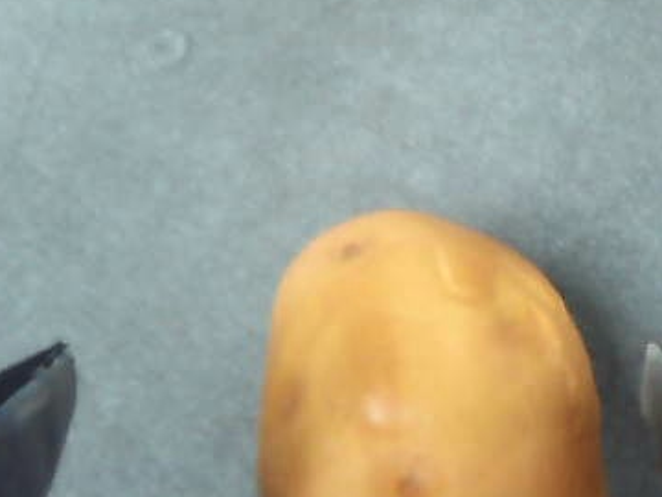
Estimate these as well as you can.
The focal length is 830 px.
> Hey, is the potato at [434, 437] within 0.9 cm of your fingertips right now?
no
